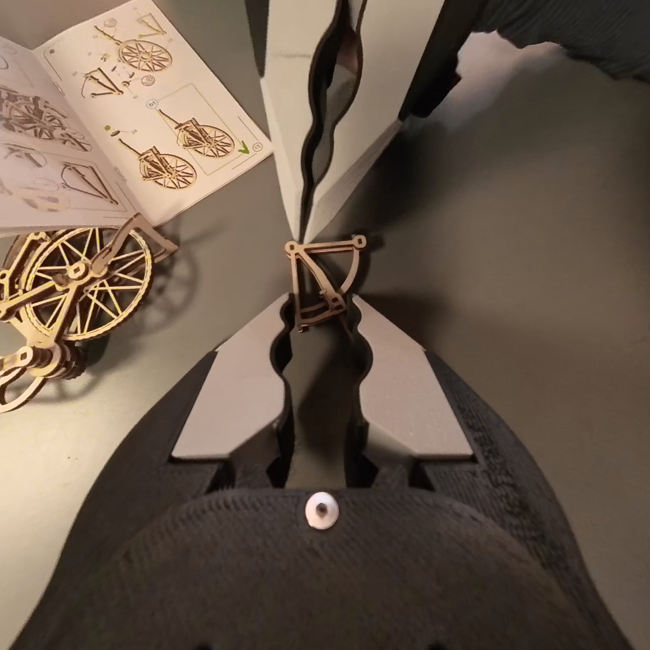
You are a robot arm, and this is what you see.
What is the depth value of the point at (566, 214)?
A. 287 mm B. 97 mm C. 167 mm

C. 167 mm

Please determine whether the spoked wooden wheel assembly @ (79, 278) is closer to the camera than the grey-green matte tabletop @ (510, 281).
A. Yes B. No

A. Yes

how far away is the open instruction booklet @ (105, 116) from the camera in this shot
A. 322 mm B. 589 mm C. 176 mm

C. 176 mm

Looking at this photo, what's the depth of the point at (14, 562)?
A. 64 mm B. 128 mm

B. 128 mm

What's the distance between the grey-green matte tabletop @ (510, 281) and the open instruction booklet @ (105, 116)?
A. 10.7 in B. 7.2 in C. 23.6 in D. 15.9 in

A. 10.7 in

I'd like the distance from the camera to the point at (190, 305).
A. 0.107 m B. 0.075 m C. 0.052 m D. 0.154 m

D. 0.154 m

